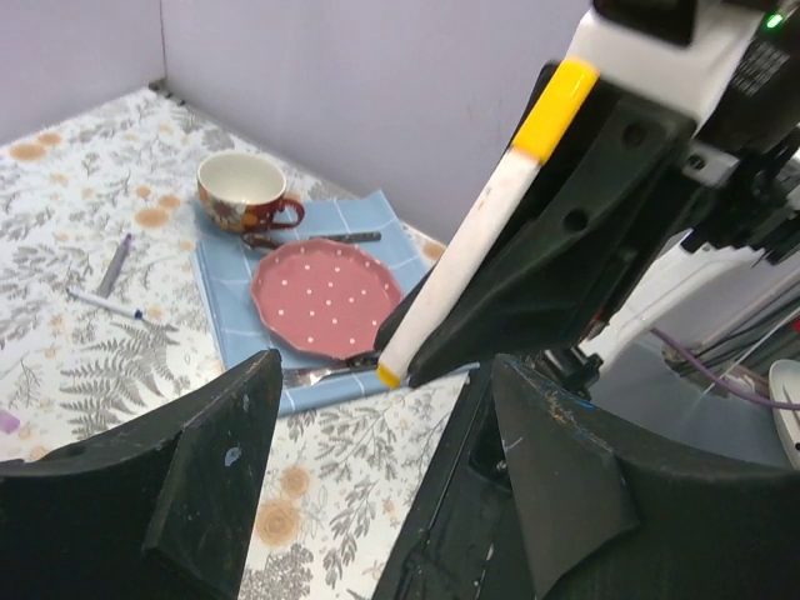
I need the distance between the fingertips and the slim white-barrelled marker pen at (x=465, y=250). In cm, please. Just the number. 4.8
